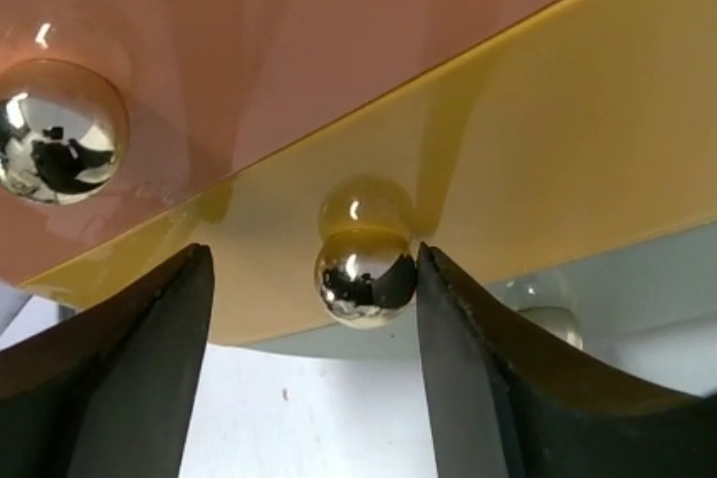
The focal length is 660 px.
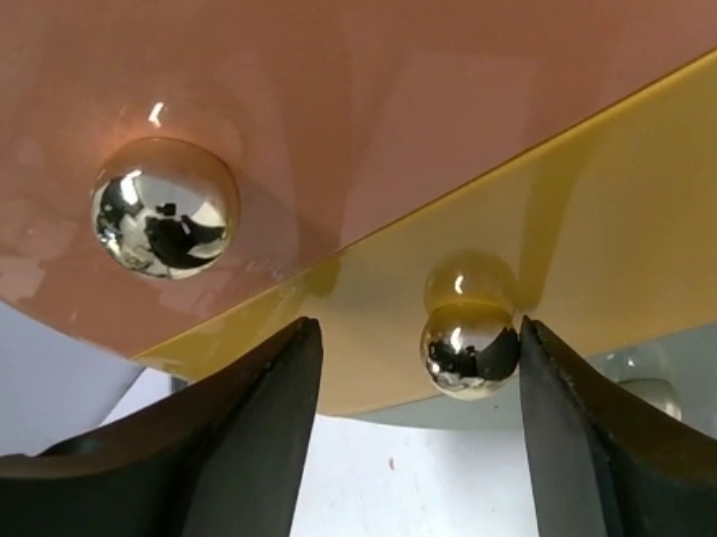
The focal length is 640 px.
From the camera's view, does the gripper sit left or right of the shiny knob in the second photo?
right

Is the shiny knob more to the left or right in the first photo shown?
left

